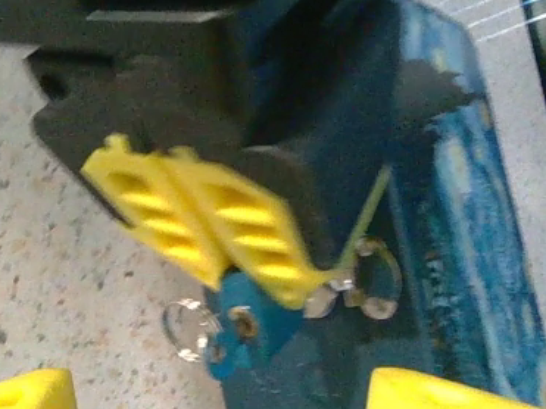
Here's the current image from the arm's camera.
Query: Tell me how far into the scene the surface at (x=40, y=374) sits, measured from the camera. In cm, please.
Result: The depth is 8.5 centimetres.
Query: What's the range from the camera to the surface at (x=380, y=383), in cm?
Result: It's about 8.9 centimetres away.
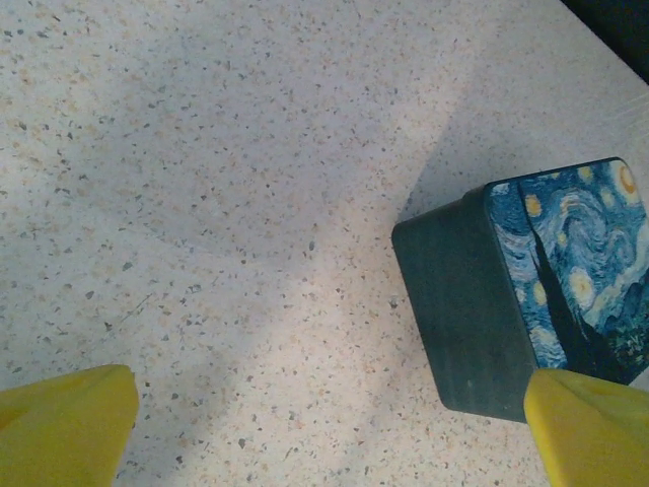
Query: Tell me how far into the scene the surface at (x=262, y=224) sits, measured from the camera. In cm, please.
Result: The depth is 21.3 centimetres.
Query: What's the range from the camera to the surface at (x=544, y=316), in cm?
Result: It's about 19.5 centimetres away.
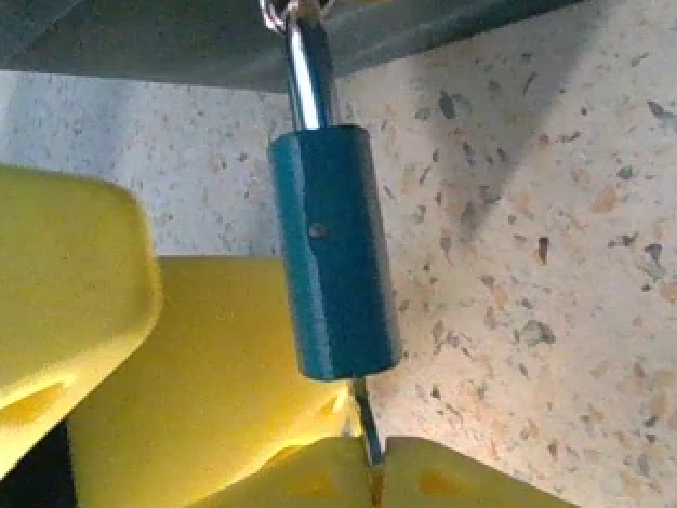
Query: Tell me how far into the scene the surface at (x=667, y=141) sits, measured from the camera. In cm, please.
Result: The depth is 10.1 centimetres.
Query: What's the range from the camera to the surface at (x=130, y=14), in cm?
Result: It's about 10.6 centimetres away.
